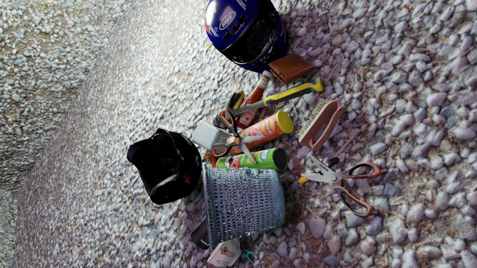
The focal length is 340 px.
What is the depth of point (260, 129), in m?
1.014
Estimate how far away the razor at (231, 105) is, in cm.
116.8
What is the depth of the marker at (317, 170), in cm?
89.2
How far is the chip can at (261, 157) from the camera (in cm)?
103.5
